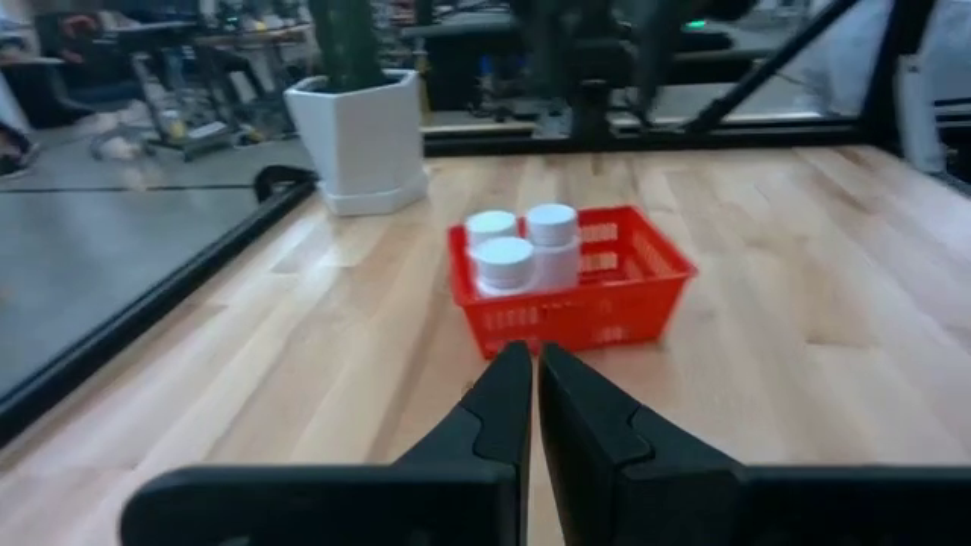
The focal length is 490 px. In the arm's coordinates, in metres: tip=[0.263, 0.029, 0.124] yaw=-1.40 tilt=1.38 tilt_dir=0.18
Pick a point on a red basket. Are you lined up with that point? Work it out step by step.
Red basket: at (607, 296)
Going straight down, the gripper lands: below the picture
Offset right in the picture ≈ 0.055 m
Offset up in the picture ≈ 0.173 m
Picture right, in the arm's axes = (cos(yaw), sin(yaw)) = (cos(-1.40), sin(-1.40)) = (0.170, -0.985)
Picture up, in the arm's axes = (-sin(yaw), cos(yaw)) = (0.985, 0.170)
Move = offset right * picture right + offset up * picture up = 0.055 * (0.170, -0.985) + 0.173 * (0.985, 0.170) = (0.180, -0.025) m
New position = tip + move = (0.263, 0.029) + (0.180, -0.025) = (0.443, 0.004) m
Length of the move = sqrt(0.180^2 + (-0.025)^2) = 0.182 m
Lined up (within 0.02 m)? 0.182 >= 0.02, so no
